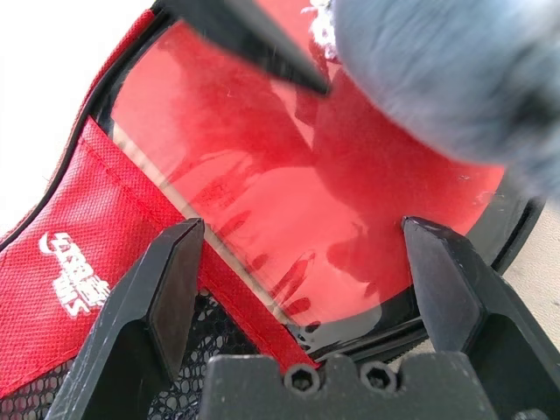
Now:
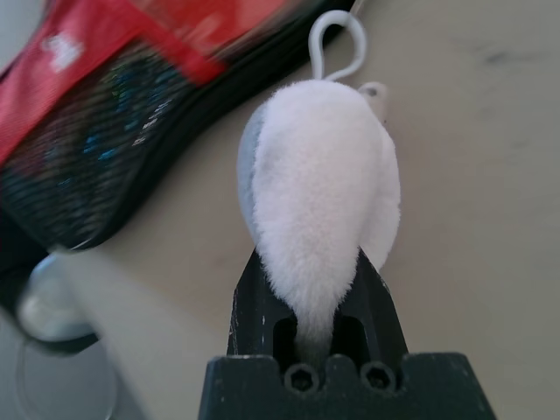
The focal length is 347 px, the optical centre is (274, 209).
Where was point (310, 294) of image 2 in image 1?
out of view
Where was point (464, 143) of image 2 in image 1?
out of view
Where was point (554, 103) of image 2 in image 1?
out of view
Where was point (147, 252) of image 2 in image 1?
out of view
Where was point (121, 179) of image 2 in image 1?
out of view
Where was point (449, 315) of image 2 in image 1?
out of view
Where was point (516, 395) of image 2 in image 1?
out of view
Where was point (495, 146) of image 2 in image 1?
out of view
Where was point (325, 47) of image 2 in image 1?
hidden
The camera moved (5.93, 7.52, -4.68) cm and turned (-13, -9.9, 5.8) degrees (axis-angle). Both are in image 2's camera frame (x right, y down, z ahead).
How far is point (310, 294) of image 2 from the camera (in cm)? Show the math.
In image 1: out of view, so can't triangulate
Estimated depth: about 8.3 cm
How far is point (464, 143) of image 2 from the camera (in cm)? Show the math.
In image 1: out of view, so can't triangulate
Estimated depth: about 13.7 cm
